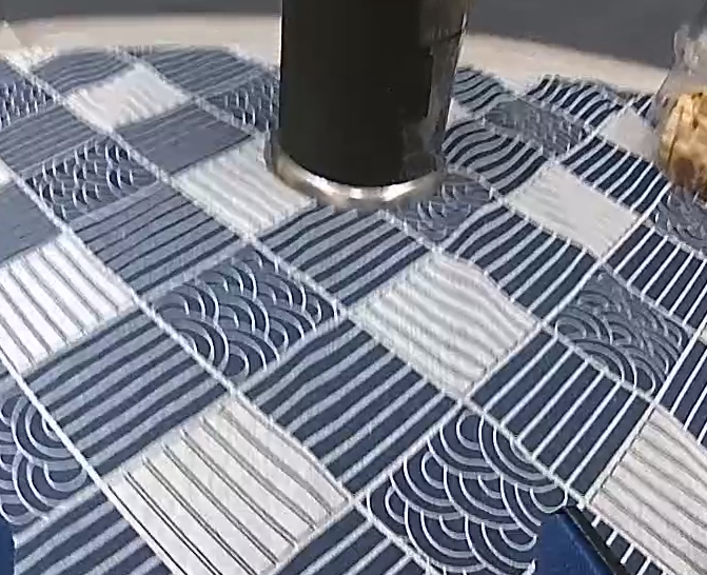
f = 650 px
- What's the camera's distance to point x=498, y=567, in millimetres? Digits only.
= 244
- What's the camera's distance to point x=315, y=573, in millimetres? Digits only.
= 236
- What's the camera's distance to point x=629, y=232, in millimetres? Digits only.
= 413
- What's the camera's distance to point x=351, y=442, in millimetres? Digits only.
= 280
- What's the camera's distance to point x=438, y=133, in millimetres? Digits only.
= 387
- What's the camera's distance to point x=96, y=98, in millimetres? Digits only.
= 458
